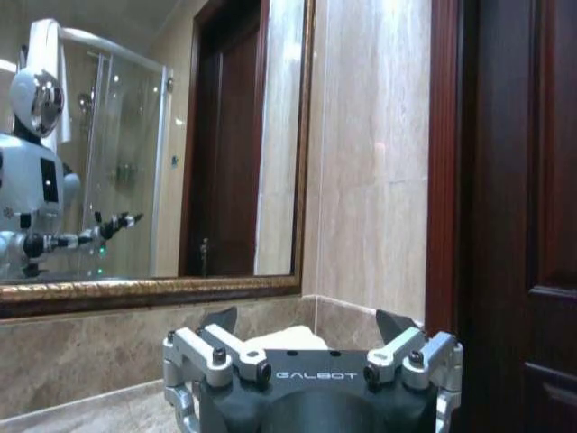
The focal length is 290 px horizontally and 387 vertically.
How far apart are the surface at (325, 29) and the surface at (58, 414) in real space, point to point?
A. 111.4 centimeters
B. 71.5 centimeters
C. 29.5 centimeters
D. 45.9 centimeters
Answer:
A
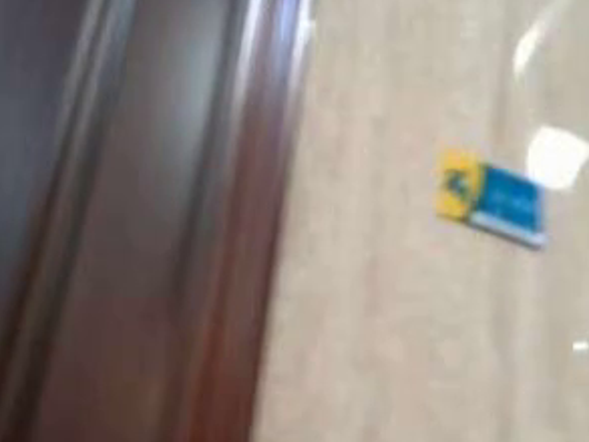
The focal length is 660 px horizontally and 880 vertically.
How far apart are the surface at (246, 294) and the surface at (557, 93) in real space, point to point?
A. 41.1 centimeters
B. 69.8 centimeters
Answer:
A
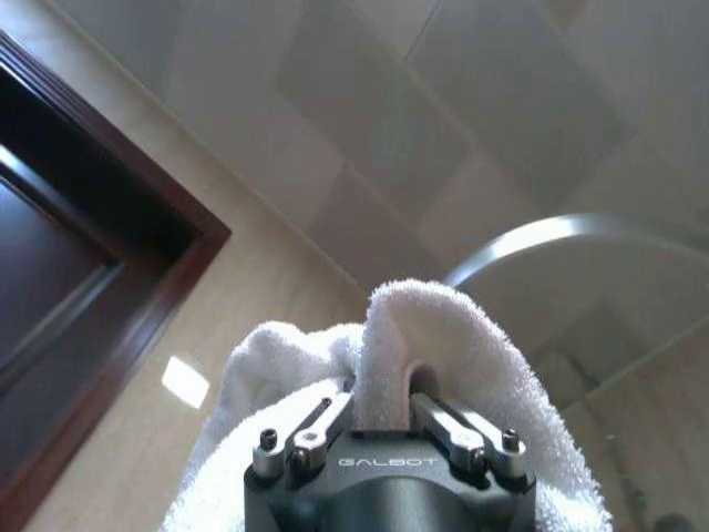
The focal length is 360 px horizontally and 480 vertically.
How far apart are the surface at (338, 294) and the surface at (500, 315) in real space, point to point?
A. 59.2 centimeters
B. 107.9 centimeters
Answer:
A
